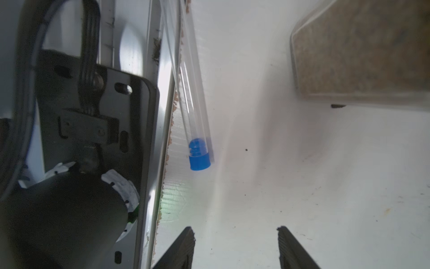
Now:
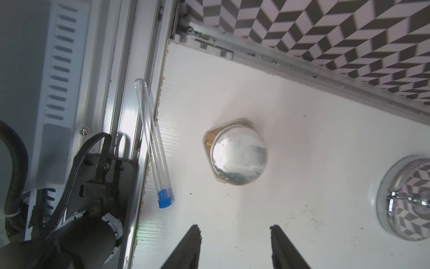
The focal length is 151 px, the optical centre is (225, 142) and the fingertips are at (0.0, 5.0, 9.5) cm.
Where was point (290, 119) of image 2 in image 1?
out of view
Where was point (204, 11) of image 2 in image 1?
out of view
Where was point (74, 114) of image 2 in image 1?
out of view
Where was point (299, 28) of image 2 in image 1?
out of view
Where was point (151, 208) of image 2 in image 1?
[181, 167]
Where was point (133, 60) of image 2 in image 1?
out of view
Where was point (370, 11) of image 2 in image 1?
out of view
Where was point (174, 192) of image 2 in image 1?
[215, 146]
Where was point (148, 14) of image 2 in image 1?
out of view
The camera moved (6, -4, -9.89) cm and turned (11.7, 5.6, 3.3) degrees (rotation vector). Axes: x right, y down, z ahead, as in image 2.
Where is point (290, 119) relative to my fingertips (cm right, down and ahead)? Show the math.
In image 1: out of view, so can't triangulate
Estimated depth ≈ 25.5 cm
Right of the camera ≈ 10.8 cm
Down from the camera ≈ -3.7 cm
Offset = (right, down, depth) - fingertips = (10.8, -3.7, 25.5) - (0.0, 5.0, 9.5) = (10.8, -8.7, 16.0) cm
Between the fingers? no
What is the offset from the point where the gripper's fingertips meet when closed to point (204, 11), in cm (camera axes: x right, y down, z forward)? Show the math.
In image 1: out of view, so can't triangulate
Estimated depth ≈ 21.8 cm
Right of the camera ≈ -3.1 cm
Down from the camera ≈ -17.9 cm
Offset = (right, down, depth) - fingertips = (-3.1, -17.9, 21.8) - (0.0, 5.0, 9.5) = (-3.1, -22.9, 12.3) cm
Between the fingers? no
